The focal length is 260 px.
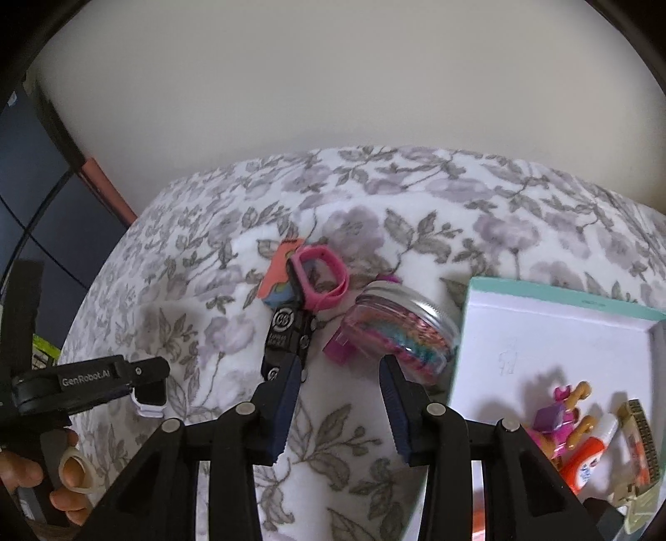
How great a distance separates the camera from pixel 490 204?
22.4 centimetres

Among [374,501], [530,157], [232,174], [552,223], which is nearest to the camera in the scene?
[374,501]

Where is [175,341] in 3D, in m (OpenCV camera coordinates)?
(-0.187, 0.056, 0.251)

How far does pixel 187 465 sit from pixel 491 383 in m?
0.175

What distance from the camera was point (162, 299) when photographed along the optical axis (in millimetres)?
305

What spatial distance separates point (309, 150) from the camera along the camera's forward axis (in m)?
0.405

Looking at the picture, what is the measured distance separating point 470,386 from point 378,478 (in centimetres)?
8.8

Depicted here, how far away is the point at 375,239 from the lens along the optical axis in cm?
24.2

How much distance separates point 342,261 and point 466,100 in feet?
0.923

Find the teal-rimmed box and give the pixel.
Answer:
(562, 299)

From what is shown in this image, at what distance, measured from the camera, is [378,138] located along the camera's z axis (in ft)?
1.113

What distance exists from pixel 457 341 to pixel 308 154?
38.4cm

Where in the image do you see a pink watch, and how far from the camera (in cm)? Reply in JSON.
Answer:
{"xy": [319, 280], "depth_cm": 23.6}

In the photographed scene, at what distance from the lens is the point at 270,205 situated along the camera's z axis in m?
0.333

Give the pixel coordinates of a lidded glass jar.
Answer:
(404, 329)

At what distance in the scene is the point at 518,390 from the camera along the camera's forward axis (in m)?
0.134

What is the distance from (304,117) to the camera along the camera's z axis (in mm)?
359

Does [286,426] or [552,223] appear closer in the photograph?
[286,426]

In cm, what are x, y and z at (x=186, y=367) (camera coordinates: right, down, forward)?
(-15.8, 7.8, 22.8)

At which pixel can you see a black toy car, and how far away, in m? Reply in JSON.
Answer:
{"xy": [287, 333], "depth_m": 0.186}

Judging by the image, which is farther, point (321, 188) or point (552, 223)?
point (321, 188)
